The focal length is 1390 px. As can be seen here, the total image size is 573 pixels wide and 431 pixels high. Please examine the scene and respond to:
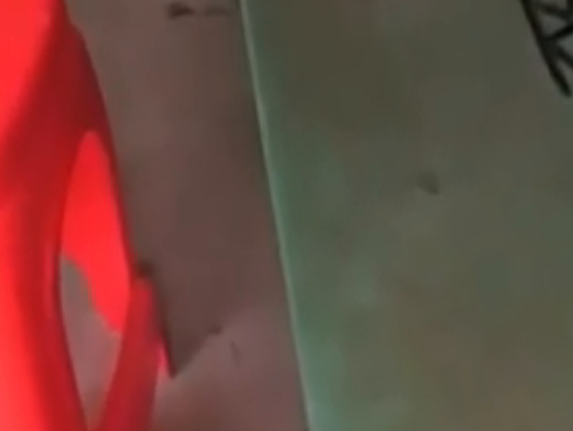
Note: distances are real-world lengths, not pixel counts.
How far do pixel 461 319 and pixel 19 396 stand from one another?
0.54 meters

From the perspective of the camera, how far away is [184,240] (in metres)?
1.84

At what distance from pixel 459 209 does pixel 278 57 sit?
0.582 feet

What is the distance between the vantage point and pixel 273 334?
133.0 cm

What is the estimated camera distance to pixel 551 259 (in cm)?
62.8

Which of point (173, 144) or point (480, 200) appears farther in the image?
point (173, 144)

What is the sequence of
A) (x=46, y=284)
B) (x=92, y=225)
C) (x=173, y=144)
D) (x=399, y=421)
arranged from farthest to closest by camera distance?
(x=173, y=144)
(x=92, y=225)
(x=46, y=284)
(x=399, y=421)

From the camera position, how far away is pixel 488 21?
75.6cm

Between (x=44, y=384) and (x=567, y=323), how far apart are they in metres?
0.56

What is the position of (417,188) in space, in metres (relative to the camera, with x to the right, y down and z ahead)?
(0.061, -0.013, 0.655)

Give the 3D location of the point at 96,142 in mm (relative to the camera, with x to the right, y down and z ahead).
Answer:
(-159, -61, 1164)

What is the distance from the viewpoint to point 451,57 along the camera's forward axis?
0.75 m

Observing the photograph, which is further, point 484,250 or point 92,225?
point 92,225

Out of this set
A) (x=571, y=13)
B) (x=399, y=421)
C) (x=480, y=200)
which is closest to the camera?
(x=399, y=421)

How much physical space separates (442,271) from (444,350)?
1.72 inches

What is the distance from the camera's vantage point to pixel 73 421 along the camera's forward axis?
108.7 cm

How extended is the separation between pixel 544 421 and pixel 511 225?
0.10 metres

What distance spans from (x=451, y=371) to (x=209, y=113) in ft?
3.73

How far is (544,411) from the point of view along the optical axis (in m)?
0.57

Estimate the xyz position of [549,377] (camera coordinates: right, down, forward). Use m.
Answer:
(0.107, 0.067, 0.586)

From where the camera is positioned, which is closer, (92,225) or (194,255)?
(92,225)

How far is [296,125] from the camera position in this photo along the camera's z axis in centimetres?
74.2

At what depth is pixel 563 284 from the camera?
61.6 centimetres
